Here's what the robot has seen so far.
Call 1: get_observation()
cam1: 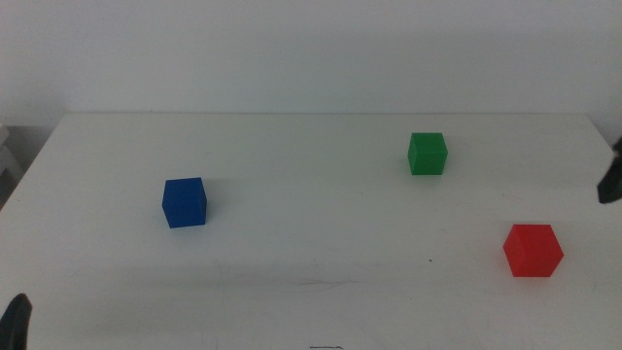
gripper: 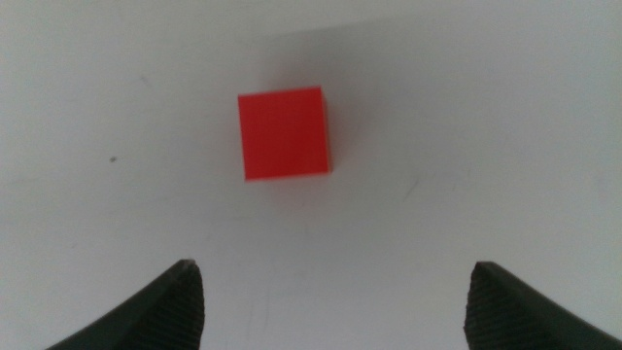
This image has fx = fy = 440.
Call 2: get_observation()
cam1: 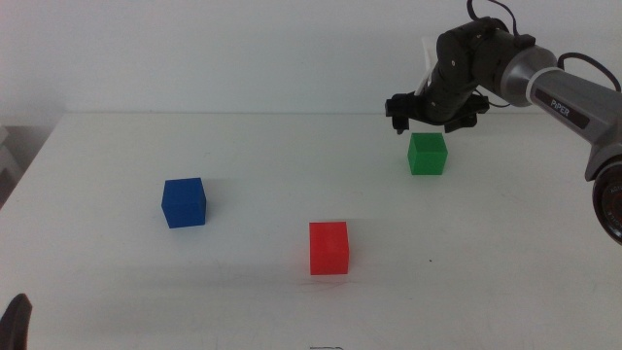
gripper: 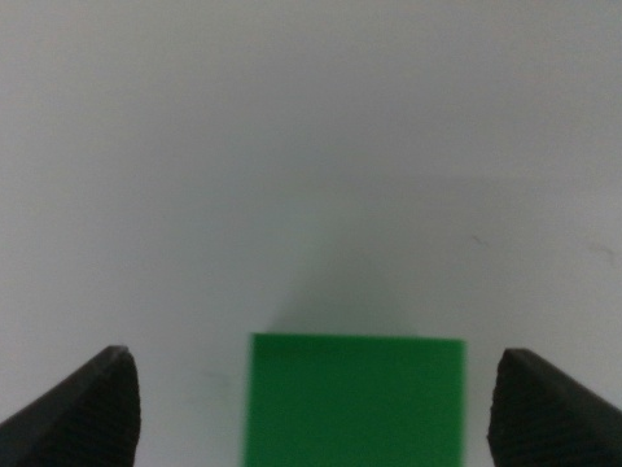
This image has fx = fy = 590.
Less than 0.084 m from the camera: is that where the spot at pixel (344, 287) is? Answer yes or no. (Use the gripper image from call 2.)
no

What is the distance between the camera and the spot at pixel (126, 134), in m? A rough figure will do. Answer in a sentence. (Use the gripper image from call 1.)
It's 0.32 m away.

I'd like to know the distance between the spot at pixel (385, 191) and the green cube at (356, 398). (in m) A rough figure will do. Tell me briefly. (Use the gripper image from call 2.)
Around 0.08 m.

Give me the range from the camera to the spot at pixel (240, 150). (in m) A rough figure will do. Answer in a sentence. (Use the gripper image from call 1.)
I'd say 0.31 m.

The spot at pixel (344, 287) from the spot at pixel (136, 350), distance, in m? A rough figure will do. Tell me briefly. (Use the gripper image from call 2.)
~0.07 m

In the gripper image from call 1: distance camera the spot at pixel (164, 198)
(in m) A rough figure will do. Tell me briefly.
Depth: 0.32 m.

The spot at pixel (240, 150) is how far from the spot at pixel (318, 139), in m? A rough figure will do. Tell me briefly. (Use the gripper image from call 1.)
approx 0.09 m

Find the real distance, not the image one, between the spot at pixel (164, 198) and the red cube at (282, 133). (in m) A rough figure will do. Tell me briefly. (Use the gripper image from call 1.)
Approximately 0.13 m.

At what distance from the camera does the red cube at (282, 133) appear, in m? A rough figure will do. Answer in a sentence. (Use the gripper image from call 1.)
The red cube at (282, 133) sits about 0.24 m away.

